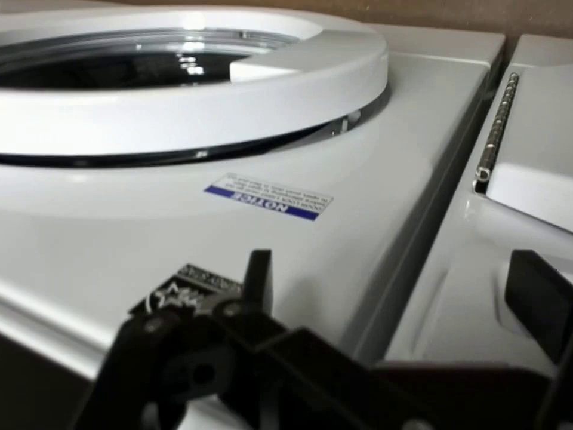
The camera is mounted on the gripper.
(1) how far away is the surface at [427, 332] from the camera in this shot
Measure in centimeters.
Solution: Close to 16.3cm.
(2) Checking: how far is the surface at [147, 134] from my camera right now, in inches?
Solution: 11.0in or so.
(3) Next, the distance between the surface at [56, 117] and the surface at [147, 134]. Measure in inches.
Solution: It comes to 2.1in.
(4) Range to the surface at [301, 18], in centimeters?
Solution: About 56.8cm from the camera.
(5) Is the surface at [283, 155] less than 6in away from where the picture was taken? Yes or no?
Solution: no
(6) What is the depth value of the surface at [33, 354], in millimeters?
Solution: 160mm, roughly.
